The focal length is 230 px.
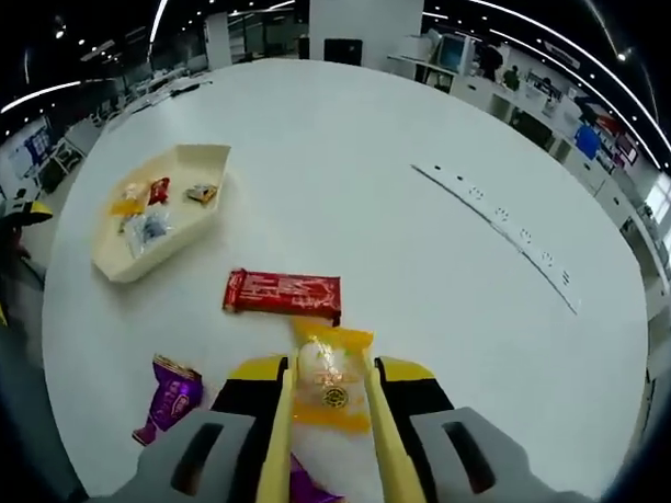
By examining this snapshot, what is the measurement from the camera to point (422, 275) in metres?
0.18

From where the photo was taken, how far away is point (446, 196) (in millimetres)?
242

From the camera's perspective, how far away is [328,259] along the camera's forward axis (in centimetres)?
18.5

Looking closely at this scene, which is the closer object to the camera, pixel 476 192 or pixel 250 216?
pixel 250 216

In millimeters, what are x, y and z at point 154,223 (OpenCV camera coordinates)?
(-186, -31, 184)

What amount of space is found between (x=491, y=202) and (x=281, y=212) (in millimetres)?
256

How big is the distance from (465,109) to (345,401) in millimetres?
758

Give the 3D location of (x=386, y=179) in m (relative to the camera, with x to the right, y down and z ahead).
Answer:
(0.059, -0.083, 0.254)

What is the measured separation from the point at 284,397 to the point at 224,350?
91 millimetres

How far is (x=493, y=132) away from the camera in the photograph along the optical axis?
0.43m

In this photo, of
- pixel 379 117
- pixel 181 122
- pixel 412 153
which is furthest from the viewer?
pixel 181 122

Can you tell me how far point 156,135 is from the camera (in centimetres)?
37.5

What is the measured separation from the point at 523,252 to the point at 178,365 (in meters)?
0.34

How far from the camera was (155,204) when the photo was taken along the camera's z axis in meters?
0.21

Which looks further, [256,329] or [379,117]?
[379,117]

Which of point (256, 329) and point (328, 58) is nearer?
point (256, 329)

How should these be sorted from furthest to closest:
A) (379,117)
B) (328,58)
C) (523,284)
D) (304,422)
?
(328,58) → (379,117) → (523,284) → (304,422)

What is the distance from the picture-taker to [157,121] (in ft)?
1.48

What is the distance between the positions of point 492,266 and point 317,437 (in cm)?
20.6

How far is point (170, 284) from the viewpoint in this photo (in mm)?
163

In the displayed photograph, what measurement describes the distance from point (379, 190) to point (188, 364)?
24.0cm

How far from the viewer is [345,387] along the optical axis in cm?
11.4

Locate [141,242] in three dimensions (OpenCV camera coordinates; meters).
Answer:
(-0.186, -0.010, 0.166)
